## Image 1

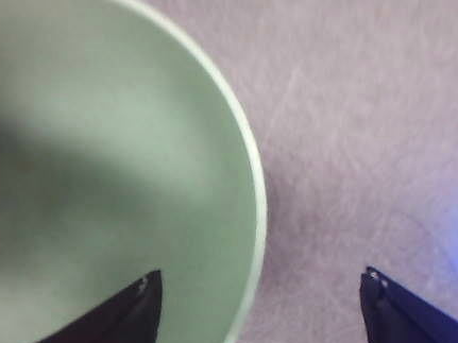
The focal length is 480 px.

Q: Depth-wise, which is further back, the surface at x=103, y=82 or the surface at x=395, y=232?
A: The surface at x=395, y=232
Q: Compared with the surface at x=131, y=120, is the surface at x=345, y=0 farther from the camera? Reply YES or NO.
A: YES
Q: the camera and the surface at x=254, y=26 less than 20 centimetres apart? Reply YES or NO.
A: NO
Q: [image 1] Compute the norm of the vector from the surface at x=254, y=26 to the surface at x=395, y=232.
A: 13.9 centimetres
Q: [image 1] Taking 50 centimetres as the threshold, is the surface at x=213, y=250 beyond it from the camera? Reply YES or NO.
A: NO
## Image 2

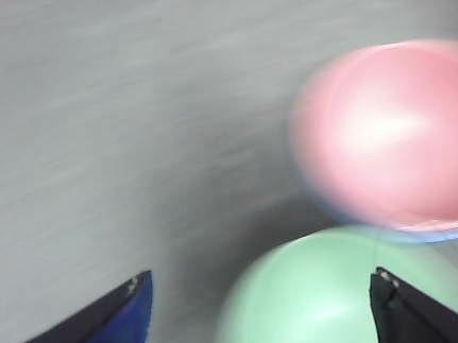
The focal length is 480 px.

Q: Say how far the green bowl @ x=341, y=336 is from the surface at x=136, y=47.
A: 36.8 centimetres
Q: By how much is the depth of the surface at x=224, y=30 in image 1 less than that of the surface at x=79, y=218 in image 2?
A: 17.5 centimetres
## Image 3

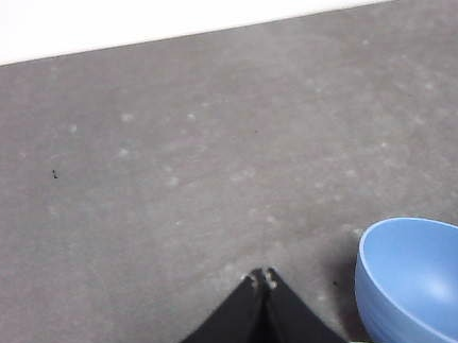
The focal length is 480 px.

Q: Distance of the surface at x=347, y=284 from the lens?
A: 41.9 centimetres
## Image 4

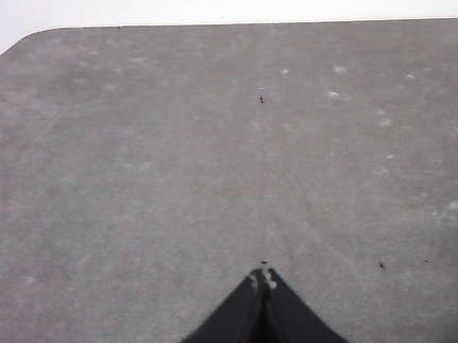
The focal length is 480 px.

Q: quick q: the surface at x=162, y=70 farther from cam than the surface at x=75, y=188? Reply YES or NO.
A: YES
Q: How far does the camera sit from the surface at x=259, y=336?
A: 11.1 centimetres
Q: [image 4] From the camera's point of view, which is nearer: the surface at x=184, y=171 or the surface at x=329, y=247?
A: The surface at x=329, y=247
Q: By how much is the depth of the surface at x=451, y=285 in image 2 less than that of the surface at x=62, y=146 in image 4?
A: 9.0 centimetres
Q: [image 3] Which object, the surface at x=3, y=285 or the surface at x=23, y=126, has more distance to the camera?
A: The surface at x=23, y=126
